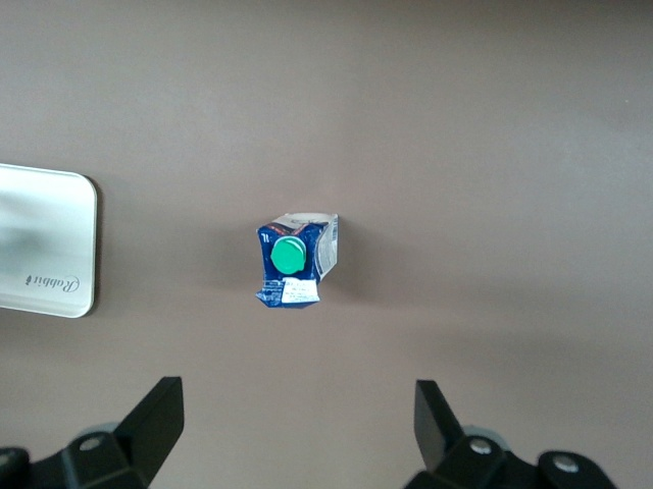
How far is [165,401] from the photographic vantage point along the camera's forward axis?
0.135m

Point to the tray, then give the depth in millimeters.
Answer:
[45,245], 593 millimeters

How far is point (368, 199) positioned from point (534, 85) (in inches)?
10.13

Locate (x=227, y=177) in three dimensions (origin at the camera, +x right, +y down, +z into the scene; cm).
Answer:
(-14.4, -9.7, 55.8)

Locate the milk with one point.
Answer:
[296,262]

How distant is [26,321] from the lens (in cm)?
62.0

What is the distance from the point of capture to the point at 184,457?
2.064 ft

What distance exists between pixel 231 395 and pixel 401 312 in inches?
11.48

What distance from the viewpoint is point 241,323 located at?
1.927 feet

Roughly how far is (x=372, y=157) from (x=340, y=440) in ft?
1.394

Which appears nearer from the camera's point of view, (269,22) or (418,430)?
(418,430)

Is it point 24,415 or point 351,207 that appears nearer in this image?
point 351,207

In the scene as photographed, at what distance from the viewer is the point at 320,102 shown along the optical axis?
1.744ft

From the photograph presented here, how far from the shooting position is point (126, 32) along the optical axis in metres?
0.541

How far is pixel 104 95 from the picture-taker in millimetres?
557

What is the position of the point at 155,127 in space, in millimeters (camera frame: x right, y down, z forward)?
(-246, -168, 557)

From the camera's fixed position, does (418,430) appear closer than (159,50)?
Yes

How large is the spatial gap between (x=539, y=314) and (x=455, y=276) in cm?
12.8

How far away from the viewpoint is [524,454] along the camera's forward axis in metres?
0.576
